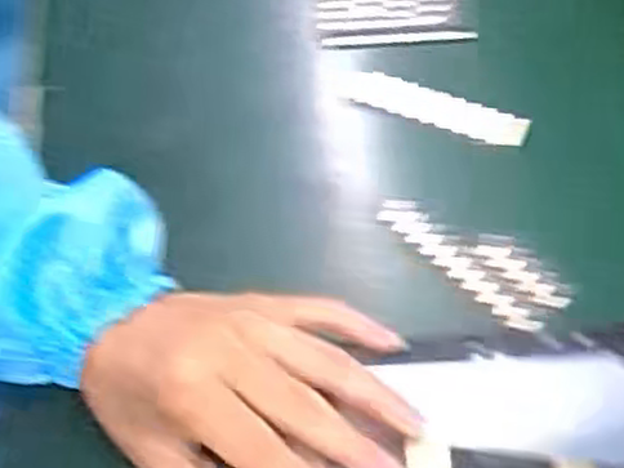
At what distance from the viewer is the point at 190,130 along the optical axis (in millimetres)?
545

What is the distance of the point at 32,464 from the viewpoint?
0.418m

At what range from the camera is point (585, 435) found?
0.377m

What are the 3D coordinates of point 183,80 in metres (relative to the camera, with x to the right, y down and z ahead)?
(-0.078, -0.094, 0.567)

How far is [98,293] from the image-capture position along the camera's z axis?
396 millimetres

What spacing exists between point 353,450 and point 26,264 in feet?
0.510

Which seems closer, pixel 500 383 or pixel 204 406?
pixel 204 406

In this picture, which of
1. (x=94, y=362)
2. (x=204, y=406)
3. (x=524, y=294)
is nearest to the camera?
(x=204, y=406)

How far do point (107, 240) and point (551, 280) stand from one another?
0.216 m

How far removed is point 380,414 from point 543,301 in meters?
0.126

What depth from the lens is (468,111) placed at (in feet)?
1.701

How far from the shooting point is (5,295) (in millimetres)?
391

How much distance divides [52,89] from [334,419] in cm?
30.4

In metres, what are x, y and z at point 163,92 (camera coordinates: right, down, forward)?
(-0.089, -0.086, 0.563)

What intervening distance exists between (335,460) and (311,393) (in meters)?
0.028

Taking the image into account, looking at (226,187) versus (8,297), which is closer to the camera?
(8,297)

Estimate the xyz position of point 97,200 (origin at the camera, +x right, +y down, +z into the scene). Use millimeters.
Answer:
(-90, -14, 399)

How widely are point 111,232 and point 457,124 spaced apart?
0.712 ft

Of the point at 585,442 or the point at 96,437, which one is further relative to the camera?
the point at 96,437

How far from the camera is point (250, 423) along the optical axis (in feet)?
1.169

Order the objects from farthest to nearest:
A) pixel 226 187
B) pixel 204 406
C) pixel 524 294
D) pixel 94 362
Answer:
pixel 226 187
pixel 524 294
pixel 94 362
pixel 204 406

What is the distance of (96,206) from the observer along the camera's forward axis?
397mm

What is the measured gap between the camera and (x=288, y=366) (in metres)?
0.365
